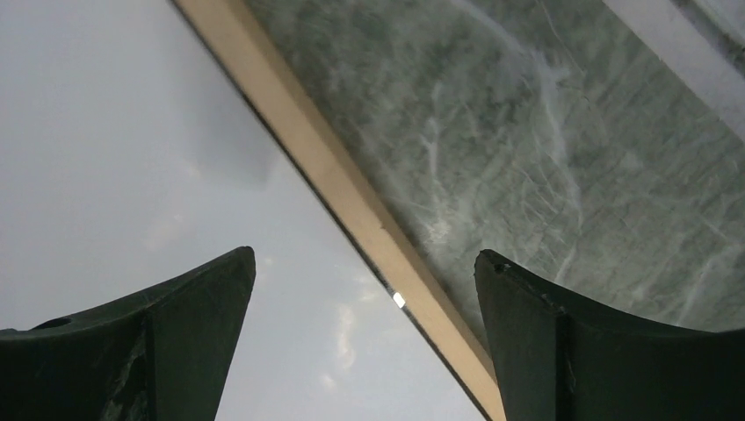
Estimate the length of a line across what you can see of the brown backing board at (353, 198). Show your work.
Actual size ≈ 2.2 cm
Opposite edges: (334, 213), (371, 186)
Size in the image = √((371 − 334)² + (213 − 186)²) = 46 px
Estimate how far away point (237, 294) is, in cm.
13.1
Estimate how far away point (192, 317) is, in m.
0.10
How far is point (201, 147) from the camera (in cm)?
18.3
